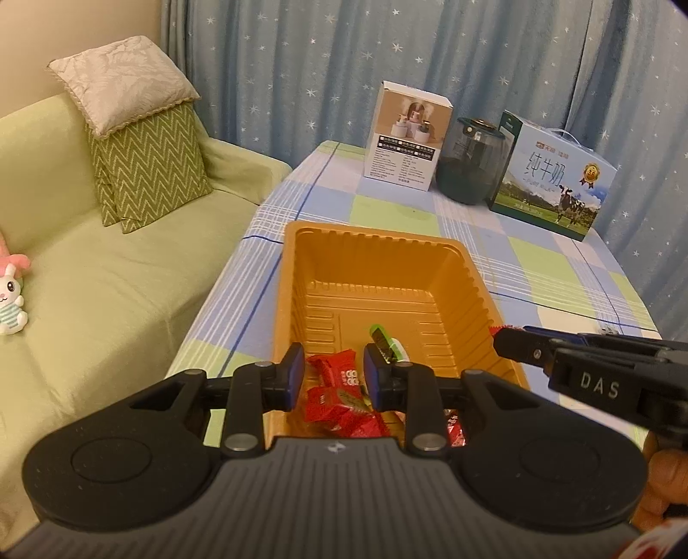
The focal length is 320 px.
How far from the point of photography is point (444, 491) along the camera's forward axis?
4.5 cm

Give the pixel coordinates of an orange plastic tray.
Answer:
(370,267)

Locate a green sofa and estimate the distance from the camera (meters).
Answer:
(99,280), 0.716 meters

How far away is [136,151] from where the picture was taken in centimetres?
81.5

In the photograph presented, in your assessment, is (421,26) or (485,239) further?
(421,26)

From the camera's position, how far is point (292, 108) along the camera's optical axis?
1027 millimetres

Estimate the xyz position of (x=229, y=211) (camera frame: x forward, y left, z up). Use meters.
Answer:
(1.028, 0.359, 0.203)

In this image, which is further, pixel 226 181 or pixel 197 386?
pixel 226 181

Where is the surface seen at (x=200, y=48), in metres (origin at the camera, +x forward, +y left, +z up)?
(0.975, 0.545, 0.898)

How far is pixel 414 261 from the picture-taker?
0.37 meters

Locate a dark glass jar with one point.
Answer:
(471, 164)

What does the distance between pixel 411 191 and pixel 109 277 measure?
2.639 ft

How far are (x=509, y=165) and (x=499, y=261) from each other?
222 millimetres

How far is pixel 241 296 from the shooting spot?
0.34 m

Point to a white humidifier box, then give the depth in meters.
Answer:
(404, 138), 0.554 meters

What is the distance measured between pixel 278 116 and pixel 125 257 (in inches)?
28.75

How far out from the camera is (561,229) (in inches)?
23.50

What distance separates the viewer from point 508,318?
38.2 centimetres

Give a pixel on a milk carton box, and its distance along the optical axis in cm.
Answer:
(555,176), 53.2 cm

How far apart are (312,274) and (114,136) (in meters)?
0.84

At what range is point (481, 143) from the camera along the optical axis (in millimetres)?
530

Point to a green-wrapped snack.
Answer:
[387, 342]

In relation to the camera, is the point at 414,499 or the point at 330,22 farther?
the point at 330,22
